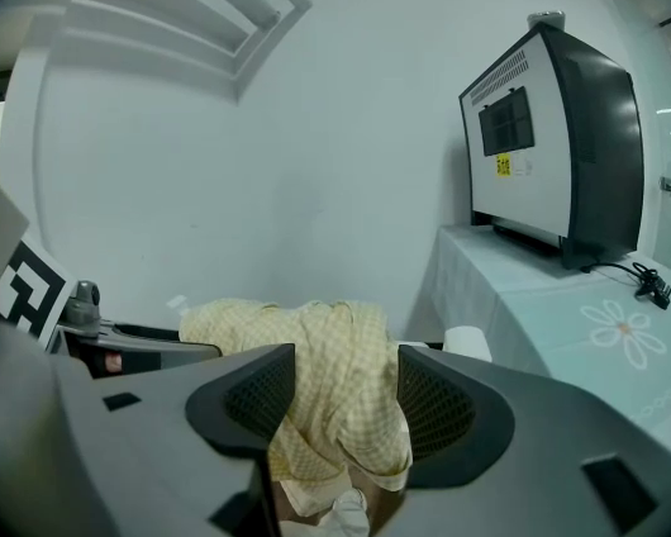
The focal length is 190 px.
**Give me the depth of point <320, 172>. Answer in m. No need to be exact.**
Approximately 0.81 m.

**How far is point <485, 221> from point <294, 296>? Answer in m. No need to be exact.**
Estimated: 1.02 m.

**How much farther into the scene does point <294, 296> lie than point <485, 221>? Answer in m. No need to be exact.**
Roughly 0.60 m farther from the camera.

